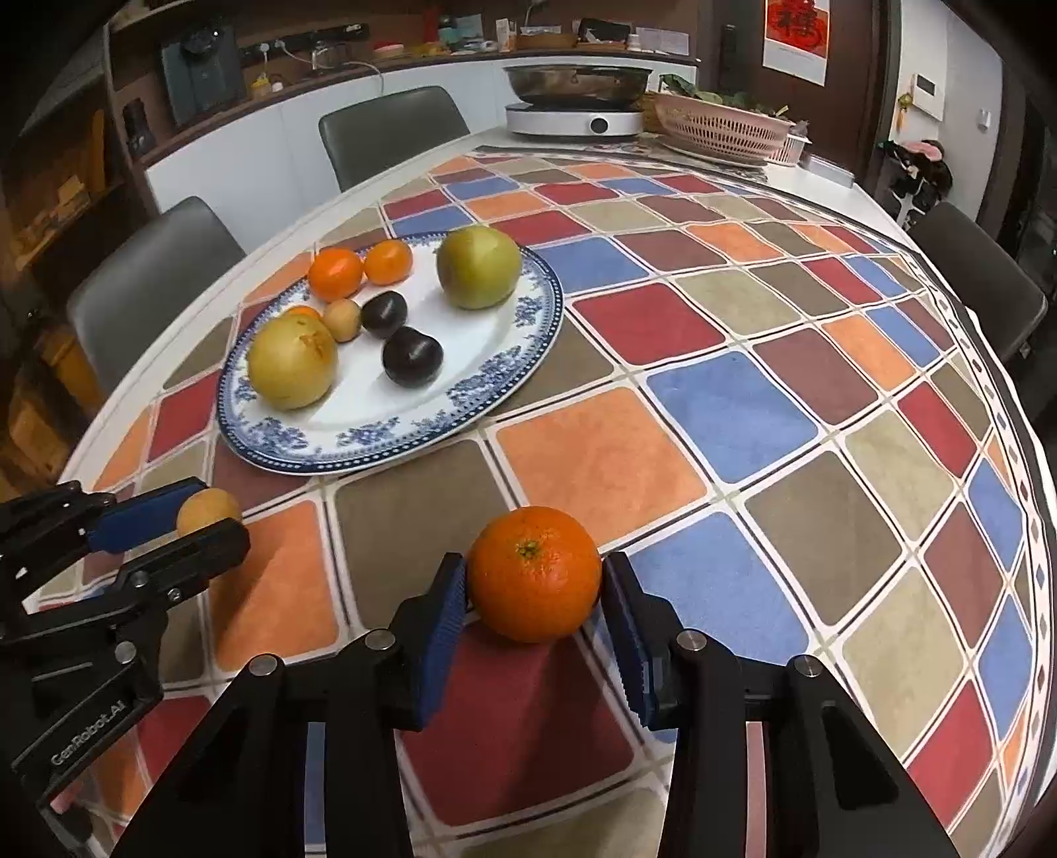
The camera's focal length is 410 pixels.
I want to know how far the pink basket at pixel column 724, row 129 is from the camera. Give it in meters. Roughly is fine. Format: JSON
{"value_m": 0.39}
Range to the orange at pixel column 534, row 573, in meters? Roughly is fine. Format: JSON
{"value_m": 0.10}
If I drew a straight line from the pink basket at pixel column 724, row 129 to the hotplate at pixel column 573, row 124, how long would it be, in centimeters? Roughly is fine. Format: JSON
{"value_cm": 23}
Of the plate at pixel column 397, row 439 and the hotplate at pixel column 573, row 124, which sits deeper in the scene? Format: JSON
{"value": "hotplate"}
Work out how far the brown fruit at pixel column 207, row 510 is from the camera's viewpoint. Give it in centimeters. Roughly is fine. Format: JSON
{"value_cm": 11}
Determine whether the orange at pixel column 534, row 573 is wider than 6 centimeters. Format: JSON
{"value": false}
